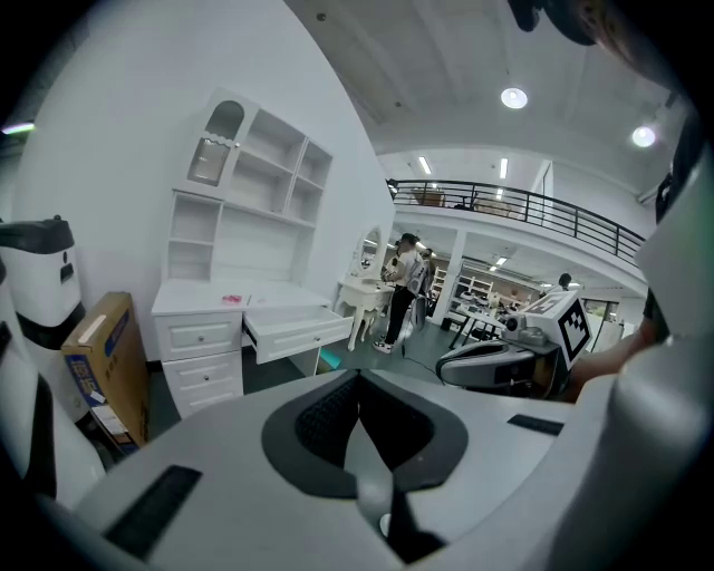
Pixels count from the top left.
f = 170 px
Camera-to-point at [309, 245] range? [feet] 4.5 ft
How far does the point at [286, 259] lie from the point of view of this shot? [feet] 4.8 ft
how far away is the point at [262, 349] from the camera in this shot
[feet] 2.0 ft
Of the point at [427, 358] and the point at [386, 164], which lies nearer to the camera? the point at [427, 358]
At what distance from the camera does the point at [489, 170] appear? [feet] 11.9 ft
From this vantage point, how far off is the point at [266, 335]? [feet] 2.0 ft
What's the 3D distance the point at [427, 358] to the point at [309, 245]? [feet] 7.1 ft
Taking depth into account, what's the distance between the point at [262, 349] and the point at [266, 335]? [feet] 0.2 ft
